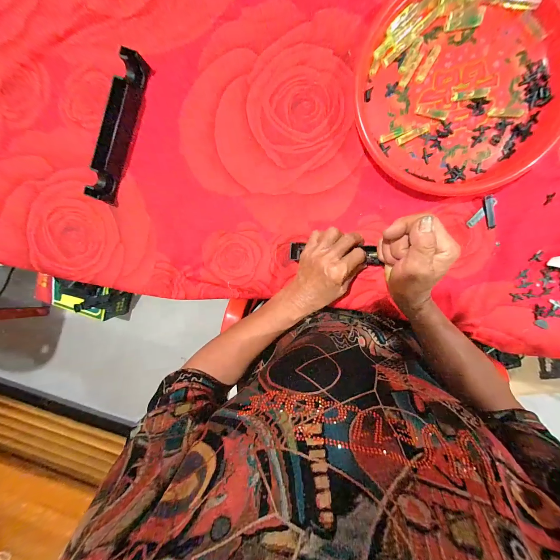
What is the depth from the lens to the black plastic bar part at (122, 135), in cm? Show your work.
Opposite edges: (138, 52), (101, 201)
Physical size across the view ≈ 21.1 cm
Size in pixels = √((138 - 101)² + (201 - 52)²) = 154 px
Focal length ≈ 250 px
Distance from the camera = focal length × physical size / size in pixels = 250 × 21.1 / 154 = 34.3 cm
